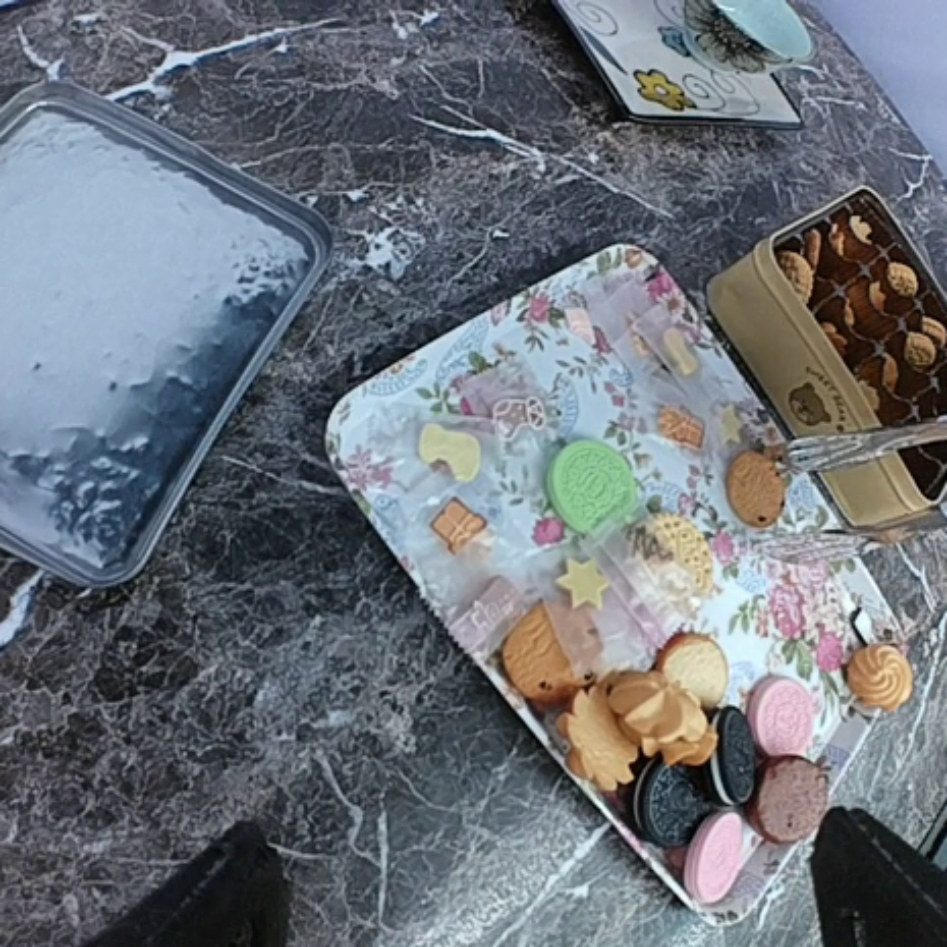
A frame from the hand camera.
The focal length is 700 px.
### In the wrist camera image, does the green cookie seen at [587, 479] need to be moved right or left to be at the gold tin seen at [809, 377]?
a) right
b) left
a

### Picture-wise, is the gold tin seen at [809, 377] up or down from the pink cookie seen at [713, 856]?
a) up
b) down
a

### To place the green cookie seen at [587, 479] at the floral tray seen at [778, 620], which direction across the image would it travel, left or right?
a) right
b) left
a

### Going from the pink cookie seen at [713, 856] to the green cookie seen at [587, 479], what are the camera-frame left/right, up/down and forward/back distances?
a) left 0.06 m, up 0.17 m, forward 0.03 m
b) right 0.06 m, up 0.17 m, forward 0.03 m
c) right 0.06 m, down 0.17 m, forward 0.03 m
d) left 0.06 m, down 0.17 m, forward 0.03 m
a

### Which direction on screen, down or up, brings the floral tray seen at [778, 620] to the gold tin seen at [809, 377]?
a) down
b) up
b

